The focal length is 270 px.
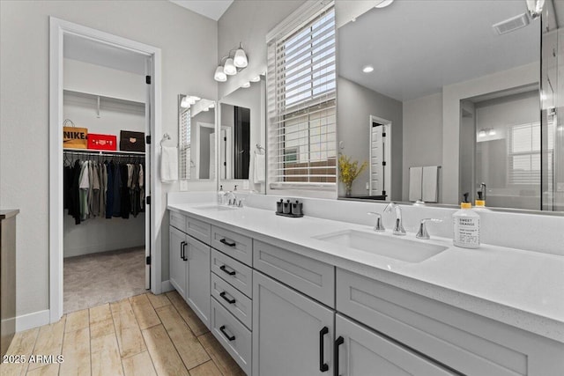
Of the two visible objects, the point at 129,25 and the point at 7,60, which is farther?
the point at 129,25

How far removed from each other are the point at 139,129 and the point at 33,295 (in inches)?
116

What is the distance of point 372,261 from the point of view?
784 mm

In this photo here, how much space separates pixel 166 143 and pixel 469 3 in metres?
2.47

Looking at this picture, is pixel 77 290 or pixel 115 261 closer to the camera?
pixel 77 290

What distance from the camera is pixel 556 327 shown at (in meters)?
0.47

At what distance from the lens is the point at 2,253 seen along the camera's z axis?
1590 millimetres

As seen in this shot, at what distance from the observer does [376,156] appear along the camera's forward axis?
1411mm

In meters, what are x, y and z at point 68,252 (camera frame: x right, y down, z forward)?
(-2.98, 0.90, 3.69)

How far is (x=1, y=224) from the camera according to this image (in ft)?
5.15

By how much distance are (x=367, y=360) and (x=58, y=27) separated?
297 centimetres

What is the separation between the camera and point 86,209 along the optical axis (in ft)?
11.5

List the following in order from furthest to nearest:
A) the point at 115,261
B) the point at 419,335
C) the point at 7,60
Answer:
the point at 115,261 > the point at 7,60 > the point at 419,335

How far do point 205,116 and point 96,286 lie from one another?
207 cm

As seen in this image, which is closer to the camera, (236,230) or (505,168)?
(505,168)

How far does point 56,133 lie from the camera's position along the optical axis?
207 cm

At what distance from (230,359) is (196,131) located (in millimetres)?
2109

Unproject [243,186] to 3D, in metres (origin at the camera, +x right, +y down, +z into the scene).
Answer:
(-0.37, -0.02, 2.55)

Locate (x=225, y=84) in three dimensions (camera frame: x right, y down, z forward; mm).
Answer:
(-620, -1134, 2891)

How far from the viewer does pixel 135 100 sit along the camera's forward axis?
4.09 meters

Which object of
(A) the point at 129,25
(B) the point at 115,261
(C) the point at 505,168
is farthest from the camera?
(B) the point at 115,261

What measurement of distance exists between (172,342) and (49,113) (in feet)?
6.36

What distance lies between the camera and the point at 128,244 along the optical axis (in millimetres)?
4195
